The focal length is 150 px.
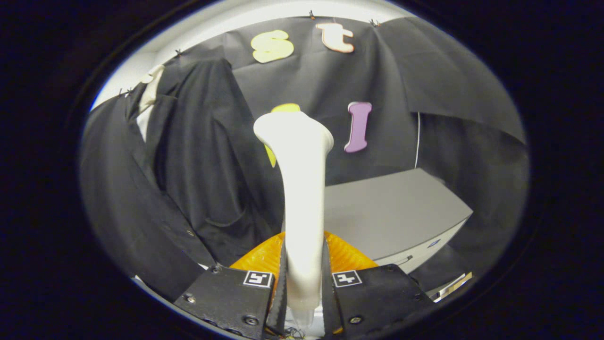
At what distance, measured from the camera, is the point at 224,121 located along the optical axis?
0.709ft

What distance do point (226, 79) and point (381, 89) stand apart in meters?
0.757

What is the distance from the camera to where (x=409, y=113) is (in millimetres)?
643

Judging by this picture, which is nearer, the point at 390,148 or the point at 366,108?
the point at 366,108

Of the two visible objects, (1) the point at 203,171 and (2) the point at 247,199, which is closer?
(1) the point at 203,171

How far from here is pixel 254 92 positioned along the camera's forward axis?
1.874ft

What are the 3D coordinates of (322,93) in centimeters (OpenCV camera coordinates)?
(7.2, -41.8, 60.8)

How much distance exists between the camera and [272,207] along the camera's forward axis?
0.356m

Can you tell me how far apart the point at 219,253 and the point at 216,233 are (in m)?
0.108

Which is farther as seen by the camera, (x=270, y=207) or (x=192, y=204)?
(x=270, y=207)

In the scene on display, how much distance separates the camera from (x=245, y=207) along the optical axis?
0.276 meters

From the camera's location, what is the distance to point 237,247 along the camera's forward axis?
29.6 cm

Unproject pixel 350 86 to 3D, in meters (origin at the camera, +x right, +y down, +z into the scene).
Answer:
(0.214, -0.482, 0.602)

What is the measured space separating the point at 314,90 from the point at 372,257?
72.8 cm

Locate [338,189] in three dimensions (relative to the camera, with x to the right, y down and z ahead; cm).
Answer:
(10.9, 6.7, 50.7)

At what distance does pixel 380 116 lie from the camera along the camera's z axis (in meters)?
0.689

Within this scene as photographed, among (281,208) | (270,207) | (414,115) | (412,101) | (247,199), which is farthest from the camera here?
(414,115)

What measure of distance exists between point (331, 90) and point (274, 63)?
0.314m

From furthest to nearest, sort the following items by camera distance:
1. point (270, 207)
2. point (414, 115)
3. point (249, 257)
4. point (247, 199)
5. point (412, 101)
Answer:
point (414, 115), point (412, 101), point (270, 207), point (247, 199), point (249, 257)

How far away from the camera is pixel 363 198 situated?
17.33 inches

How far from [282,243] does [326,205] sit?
337mm

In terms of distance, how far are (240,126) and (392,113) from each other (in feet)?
2.546

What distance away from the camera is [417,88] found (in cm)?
46.8
